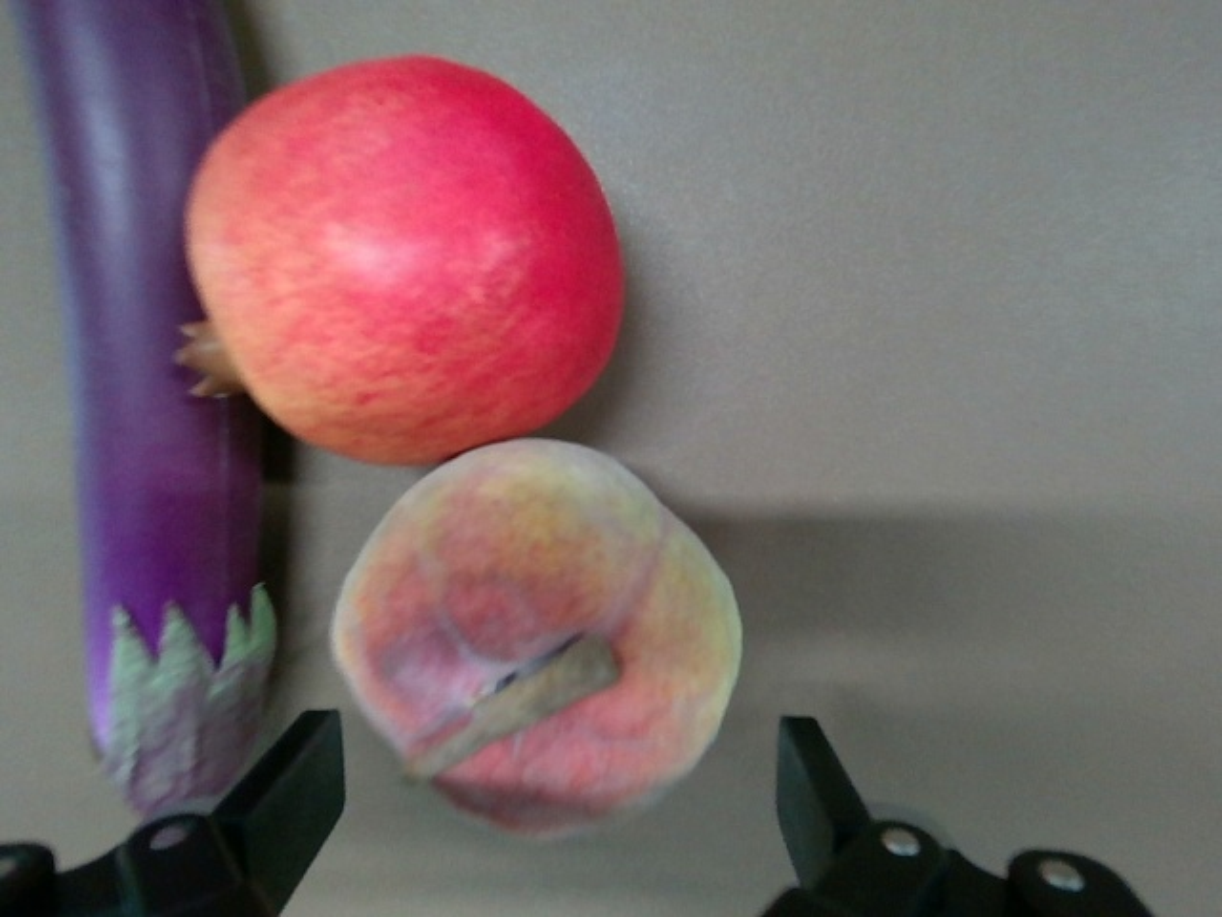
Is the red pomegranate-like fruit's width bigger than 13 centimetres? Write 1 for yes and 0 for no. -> 0
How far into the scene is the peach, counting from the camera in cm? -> 11.9 centimetres
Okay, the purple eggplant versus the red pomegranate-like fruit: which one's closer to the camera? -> the red pomegranate-like fruit
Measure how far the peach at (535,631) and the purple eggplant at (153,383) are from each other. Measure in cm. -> 9.9 centimetres
